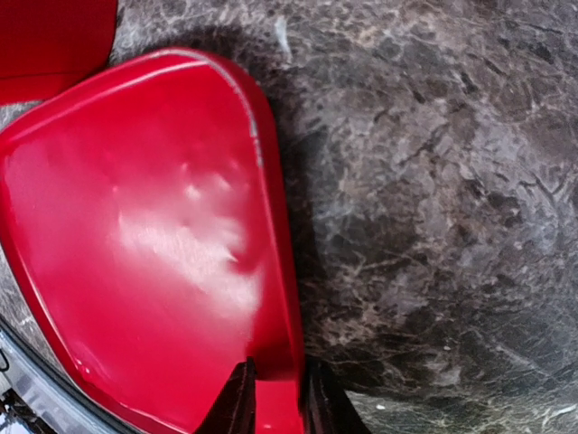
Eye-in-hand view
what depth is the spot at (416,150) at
61 mm
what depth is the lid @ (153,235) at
91 mm
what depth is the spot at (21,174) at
116 mm
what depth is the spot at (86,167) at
92 mm
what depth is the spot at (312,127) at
67 mm
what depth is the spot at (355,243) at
74 mm
